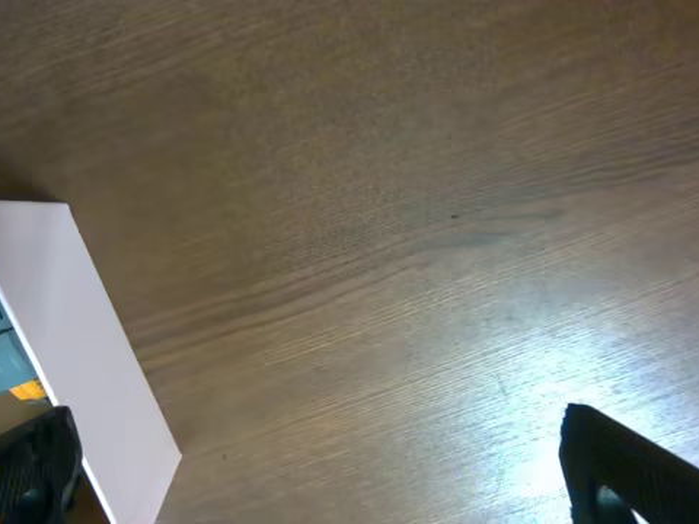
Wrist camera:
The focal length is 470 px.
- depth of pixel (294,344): 31.5 cm
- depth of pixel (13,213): 22.7 cm
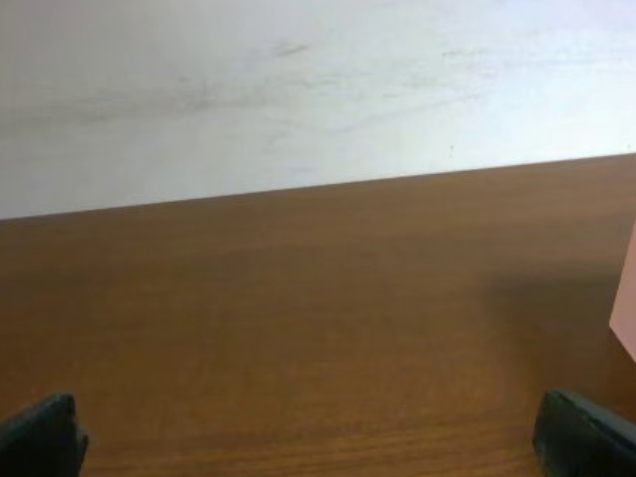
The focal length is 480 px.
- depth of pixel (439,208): 53.4 cm
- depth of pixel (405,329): 36.7 cm
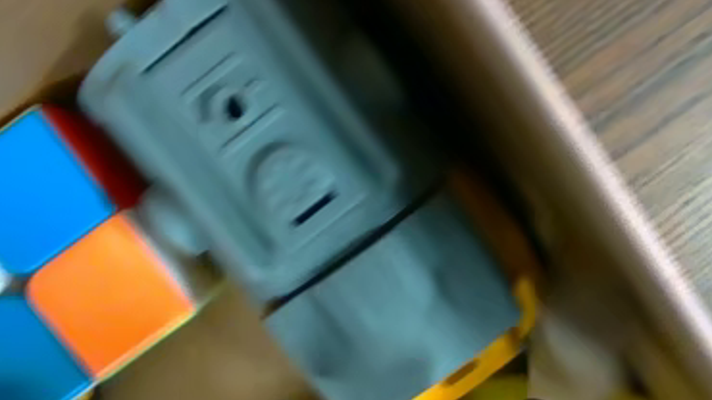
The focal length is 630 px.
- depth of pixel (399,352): 10.7 cm
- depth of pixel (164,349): 17.8 cm
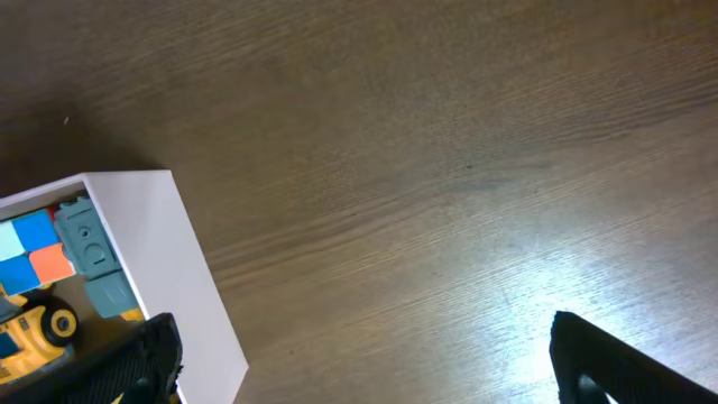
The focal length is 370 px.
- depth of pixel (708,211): 32.9 cm
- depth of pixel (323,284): 31.8 cm
